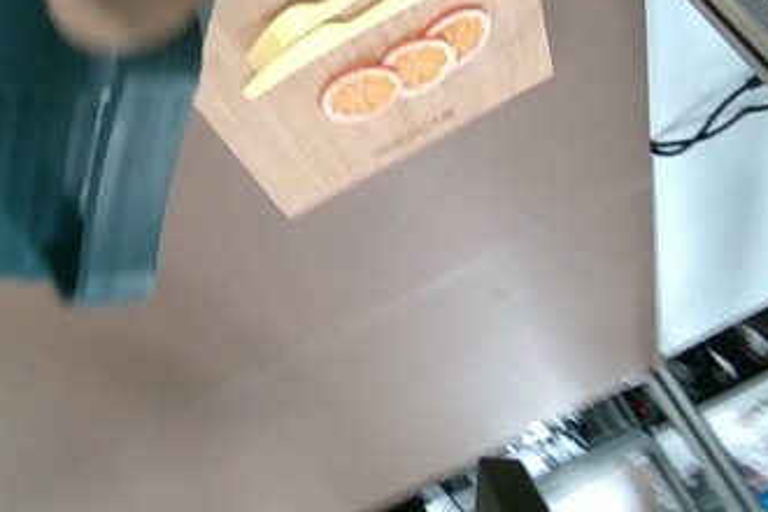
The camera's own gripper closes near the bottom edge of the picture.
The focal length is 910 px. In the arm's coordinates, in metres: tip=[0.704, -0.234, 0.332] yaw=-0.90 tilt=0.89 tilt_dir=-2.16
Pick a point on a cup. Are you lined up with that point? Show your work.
Cup: pixel (29, 147)
Spot straight below the gripper: (126, 264)
Offset right in the picture ≈ -0.012 m
Offset up in the picture ≈ 0.019 m
Picture right, in the arm's axes = (cos(yaw), sin(yaw)) = (cos(-0.90), sin(-0.90)) = (0.622, -0.783)
Picture up, in the arm's axes = (-sin(yaw), cos(yaw)) = (0.783, 0.622)
Move = offset right × picture right + offset up × picture up = -0.012 × (0.622, -0.783) + 0.019 × (0.783, 0.622) = (0.007, 0.021) m
Target = tip + move = (0.704, -0.234) + (0.007, 0.021) = (0.711, -0.213) m
Length of the move = √(0.007² + 0.021²) = 0.022 m
Lined up (within 0.02 m)? 0.022 ≥ 0.02, so no
